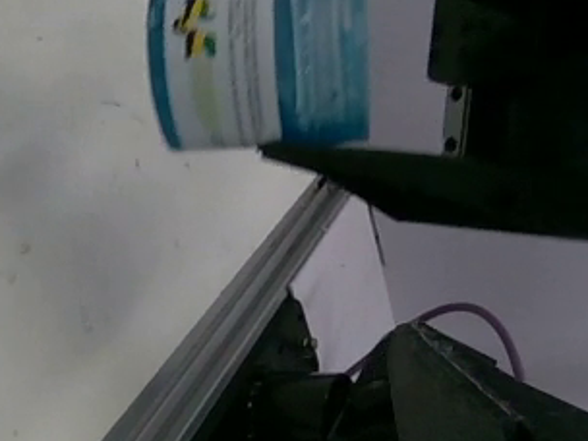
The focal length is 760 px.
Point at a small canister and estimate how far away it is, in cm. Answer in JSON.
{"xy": [256, 45], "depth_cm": 23.9}
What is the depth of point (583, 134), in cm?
24.4
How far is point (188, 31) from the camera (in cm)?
24.4
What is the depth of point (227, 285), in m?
0.50
